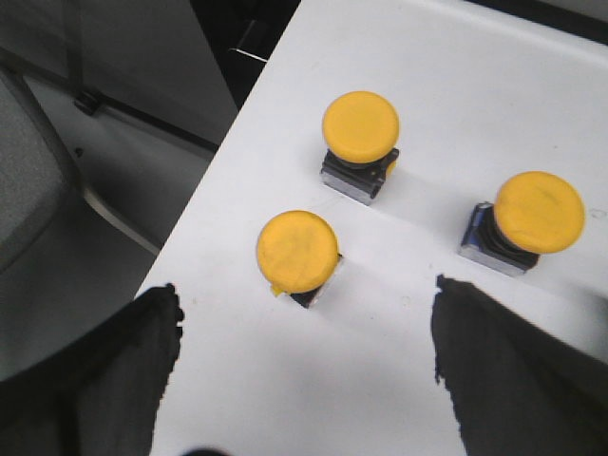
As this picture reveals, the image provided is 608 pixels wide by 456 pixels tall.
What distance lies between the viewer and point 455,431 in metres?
0.25

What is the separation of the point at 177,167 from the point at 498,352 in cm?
109.4

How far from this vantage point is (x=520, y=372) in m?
0.08

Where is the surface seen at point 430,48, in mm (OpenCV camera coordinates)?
(87, -109, 323)

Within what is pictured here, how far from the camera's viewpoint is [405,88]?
31.6 cm

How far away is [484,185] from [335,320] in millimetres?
125

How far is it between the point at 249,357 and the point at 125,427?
0.631ft

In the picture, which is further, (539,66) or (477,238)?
(539,66)

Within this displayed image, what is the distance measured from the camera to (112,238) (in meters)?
1.09

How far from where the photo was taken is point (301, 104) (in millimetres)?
319

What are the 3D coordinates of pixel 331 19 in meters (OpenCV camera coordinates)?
(0.019, -0.135, 0.338)

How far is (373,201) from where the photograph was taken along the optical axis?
294 millimetres

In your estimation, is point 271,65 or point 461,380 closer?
point 461,380

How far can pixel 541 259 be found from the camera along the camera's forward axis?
276 mm

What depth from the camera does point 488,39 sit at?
1.057 ft

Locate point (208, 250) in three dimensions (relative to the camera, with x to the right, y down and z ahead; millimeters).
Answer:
(-60, 27, 292)

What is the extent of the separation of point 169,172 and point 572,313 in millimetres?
987

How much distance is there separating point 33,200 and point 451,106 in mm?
552

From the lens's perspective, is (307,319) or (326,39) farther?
(326,39)

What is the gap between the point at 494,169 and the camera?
0.29 metres

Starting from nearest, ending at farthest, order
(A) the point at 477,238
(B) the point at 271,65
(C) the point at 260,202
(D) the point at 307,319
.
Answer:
(A) the point at 477,238, (D) the point at 307,319, (C) the point at 260,202, (B) the point at 271,65

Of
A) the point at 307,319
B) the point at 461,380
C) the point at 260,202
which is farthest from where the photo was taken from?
the point at 260,202
